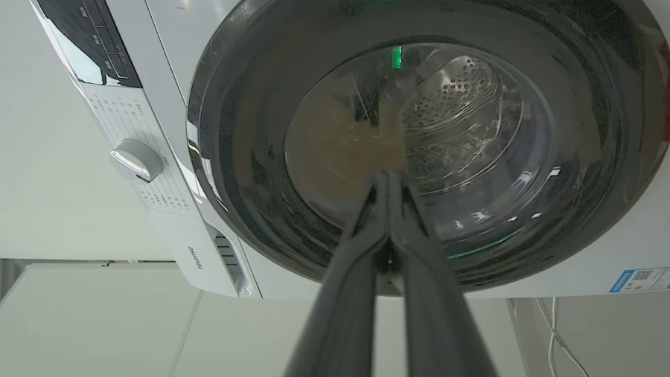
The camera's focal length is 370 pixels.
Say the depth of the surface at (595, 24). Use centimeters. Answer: 26.8
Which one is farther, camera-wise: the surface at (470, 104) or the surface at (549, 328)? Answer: surface at (549, 328)
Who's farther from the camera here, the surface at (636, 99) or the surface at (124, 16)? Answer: surface at (124, 16)
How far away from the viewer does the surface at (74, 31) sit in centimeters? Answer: 40.5
